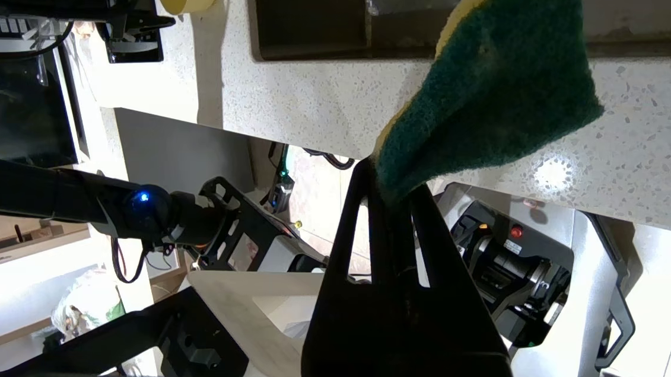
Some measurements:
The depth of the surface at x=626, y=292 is 100.5 cm.
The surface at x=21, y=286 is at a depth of 283.7 cm.
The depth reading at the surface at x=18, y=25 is 104.7 cm.
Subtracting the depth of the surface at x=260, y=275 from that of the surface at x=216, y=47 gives 15.0 cm.
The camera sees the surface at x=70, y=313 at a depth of 155.3 cm.
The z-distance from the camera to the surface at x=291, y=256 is 56.5 cm.
